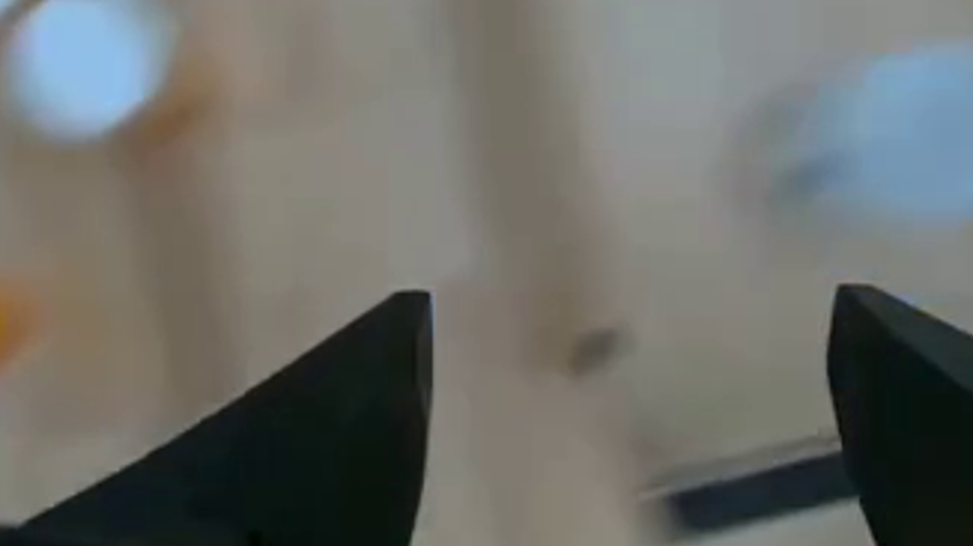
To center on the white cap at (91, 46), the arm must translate left.
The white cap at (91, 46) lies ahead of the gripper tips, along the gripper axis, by 19.7 centimetres.
